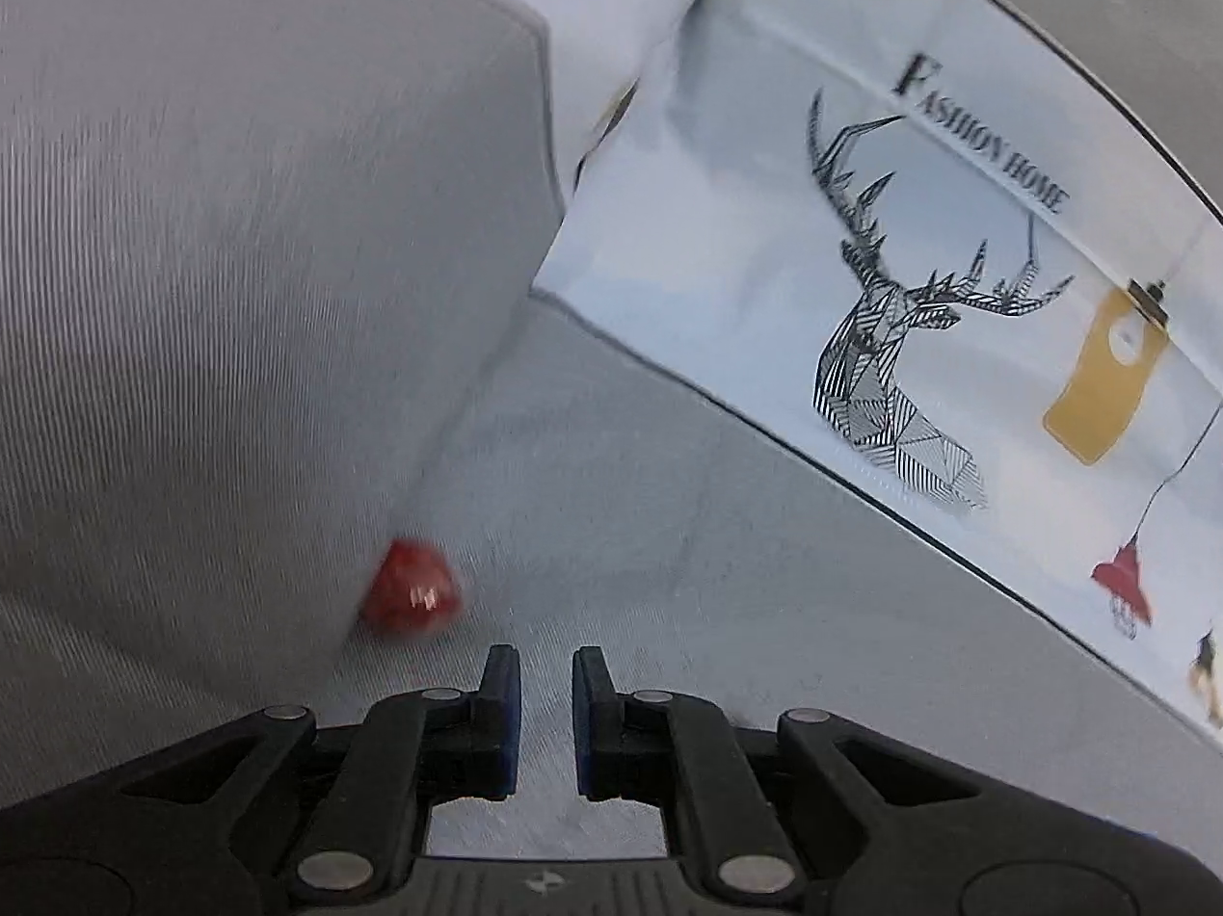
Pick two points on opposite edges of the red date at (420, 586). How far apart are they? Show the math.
Physical span ~ 3.2 cm
Edge pixels: (397, 640), (437, 548)
Apparent span = sqrt((437 - 397)**2 + (640 - 548)**2) = 100 px
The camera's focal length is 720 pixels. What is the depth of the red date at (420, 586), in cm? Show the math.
Depth = focal length * physical span / apparent span = 720 * 3.2 / 100 = 23.0 cm
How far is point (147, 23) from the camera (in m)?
0.115
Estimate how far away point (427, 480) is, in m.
0.260
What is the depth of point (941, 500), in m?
0.352
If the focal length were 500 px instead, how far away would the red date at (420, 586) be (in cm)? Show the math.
Depth = focal length * physical span / apparent span = 500 * 3.2 / 100 = 16.0 cm
